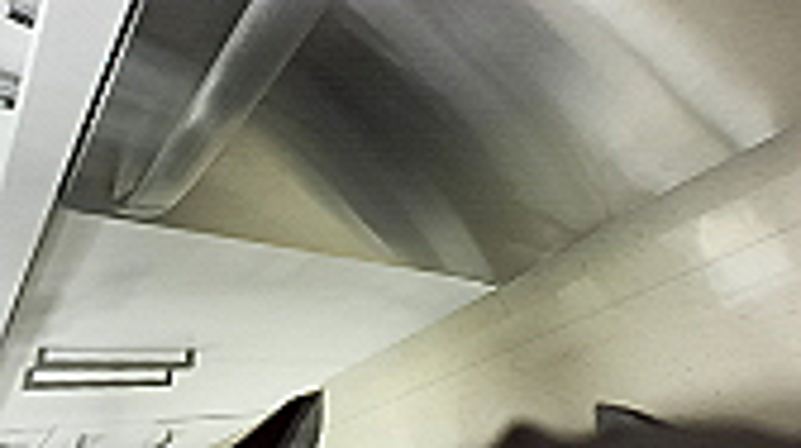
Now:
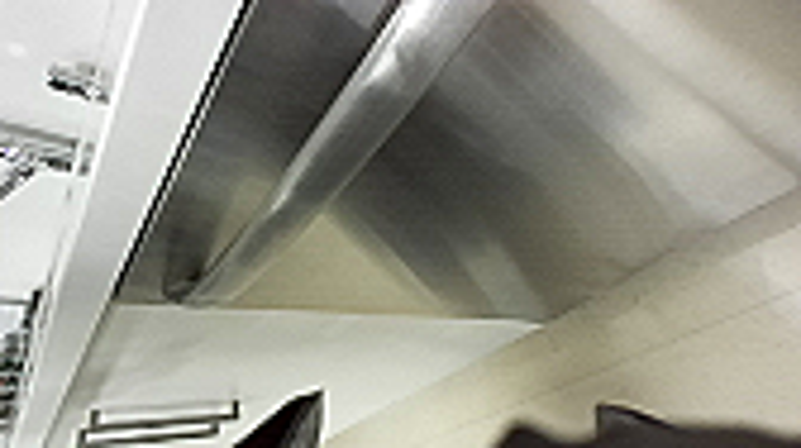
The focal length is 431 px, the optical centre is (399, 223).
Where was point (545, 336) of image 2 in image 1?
[498, 298]
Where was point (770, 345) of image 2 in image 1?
[699, 306]
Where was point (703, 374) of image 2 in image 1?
[639, 334]
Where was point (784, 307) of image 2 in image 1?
[713, 271]
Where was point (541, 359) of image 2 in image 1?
[493, 323]
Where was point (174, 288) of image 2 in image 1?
[118, 199]
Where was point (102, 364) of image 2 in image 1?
[48, 289]
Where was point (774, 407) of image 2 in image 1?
[699, 363]
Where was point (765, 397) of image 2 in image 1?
[691, 354]
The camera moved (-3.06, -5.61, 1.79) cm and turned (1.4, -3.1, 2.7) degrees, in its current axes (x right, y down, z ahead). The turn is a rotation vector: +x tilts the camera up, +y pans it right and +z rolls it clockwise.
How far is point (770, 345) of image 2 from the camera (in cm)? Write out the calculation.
Match in image 1: (699, 306)
Lens distortion: small
Corrected for the turn = (699, 306) rotated by (-1.4, 3.1, -2.7) degrees = (741, 305)
Shift in y = 305 - 345 = -40 px
Pixels from centre = 305 - 223 = 82 px
Depth = (focal length × move down - pixels from centre × move ahead) / shift = (431 × (-5.61) - 82 × 1.79) / (-40) = (-2417.91 - 146.78) / (-40) = -2564.69 / (-40) = 64.1 cm
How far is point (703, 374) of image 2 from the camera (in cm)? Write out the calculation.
Match in image 1: (639, 334)
Lens distortion: small
Corrected for the turn = (639, 334) rotated by (-1.4, 3.1, -2.7) degrees = (678, 337)
Shift in y = 337 - 374 = -37 px
Pixels from centre = 337 - 223 = 114 px
Depth = (focal length × move down - pixels from centre × move ahead) / shift = (431 × (-5.61) - 114 × 1.79) / (-37) = (-2417.91 - 204.06) / (-37) = -2621.97 / (-37) = 70.9 cm
